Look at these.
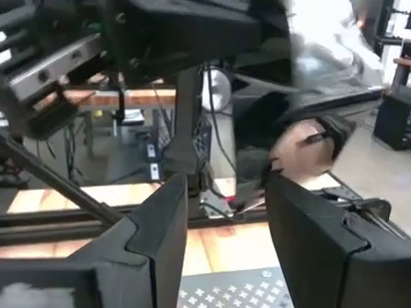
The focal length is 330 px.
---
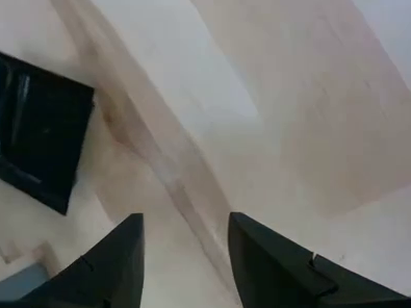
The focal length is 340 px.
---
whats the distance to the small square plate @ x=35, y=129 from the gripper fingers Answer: 0.110 meters from the fingertips.
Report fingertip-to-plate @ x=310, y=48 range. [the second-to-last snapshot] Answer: Around 0.071 meters to the plate @ x=310, y=48.
